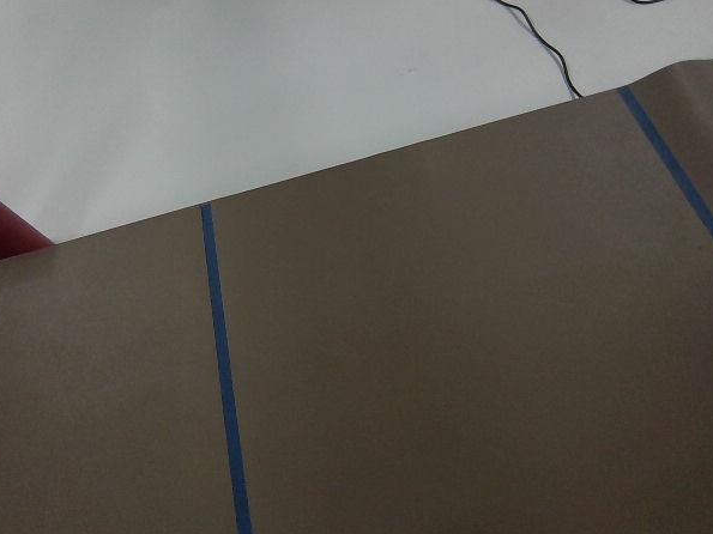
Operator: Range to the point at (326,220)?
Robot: It's about 49.2 centimetres away.
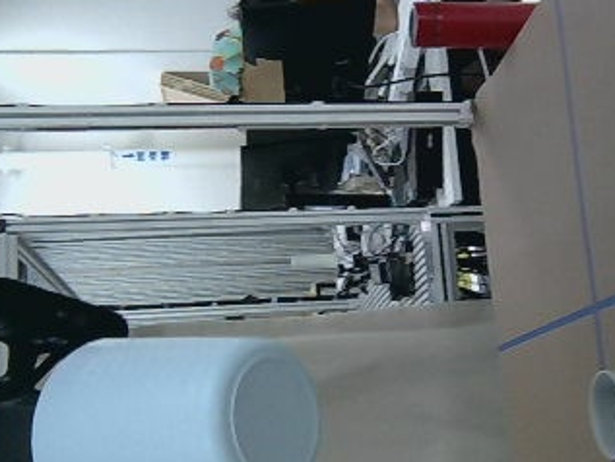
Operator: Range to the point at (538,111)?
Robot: It's about 115.5 centimetres away.
